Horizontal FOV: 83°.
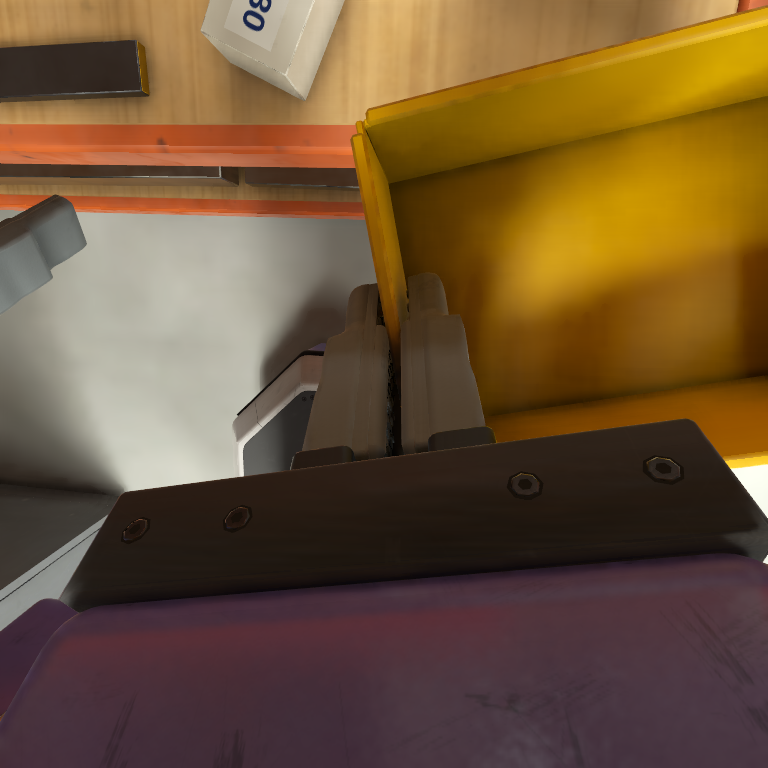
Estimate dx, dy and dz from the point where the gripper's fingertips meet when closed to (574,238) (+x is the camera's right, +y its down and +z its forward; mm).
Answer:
(69, -33, 19)

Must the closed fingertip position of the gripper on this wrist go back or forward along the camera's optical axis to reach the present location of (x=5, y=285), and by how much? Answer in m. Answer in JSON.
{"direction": "forward", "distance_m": 0.052}

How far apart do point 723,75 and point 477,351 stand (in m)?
0.111

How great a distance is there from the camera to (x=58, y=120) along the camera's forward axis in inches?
16.17

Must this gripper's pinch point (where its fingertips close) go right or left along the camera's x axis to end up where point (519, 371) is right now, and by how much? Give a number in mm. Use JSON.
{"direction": "right", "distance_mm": 51}

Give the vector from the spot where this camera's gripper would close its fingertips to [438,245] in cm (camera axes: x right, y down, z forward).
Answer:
(1.6, -3.2, 2.5)

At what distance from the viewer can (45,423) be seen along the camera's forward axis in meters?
1.140

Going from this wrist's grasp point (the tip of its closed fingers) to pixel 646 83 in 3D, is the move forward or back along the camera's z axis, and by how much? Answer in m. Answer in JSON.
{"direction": "back", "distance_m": 0.034}

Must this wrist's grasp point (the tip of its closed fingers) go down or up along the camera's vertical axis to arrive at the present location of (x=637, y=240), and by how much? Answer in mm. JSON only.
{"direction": "up", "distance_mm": 31}

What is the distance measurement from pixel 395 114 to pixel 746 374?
17.1 cm

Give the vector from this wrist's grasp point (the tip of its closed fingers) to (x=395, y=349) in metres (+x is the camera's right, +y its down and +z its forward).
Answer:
(-0.003, 0.015, -0.030)

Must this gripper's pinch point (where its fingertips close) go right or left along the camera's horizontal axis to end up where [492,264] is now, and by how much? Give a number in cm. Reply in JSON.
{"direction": "right", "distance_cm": 3.8}

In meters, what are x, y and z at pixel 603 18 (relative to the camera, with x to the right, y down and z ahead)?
(0.172, -0.286, 0.340)

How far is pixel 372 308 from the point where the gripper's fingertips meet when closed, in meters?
0.023

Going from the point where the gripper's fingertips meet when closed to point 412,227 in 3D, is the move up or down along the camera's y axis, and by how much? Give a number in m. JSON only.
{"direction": "up", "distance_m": 0.039}

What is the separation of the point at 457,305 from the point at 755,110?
0.123 metres

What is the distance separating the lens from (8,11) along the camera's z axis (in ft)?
1.292

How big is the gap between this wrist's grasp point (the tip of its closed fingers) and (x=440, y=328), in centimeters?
4.1

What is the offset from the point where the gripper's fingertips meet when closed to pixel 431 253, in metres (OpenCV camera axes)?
(0.013, -0.029, 0.026)

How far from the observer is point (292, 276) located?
96.9 cm
